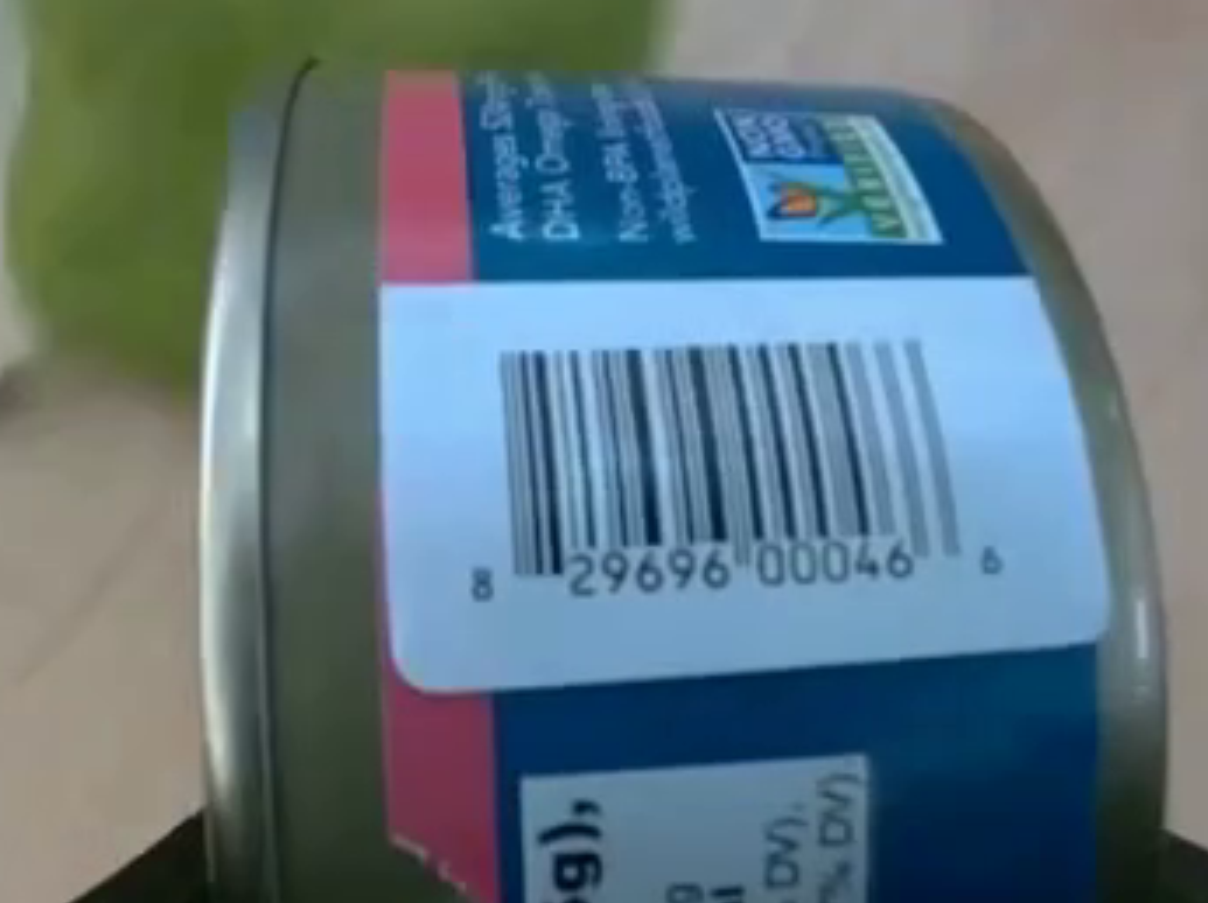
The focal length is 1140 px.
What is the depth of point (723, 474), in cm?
6.0
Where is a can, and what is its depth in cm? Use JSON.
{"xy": [691, 701], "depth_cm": 5.8}
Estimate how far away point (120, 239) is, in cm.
15.9
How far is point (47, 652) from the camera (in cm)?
15.5
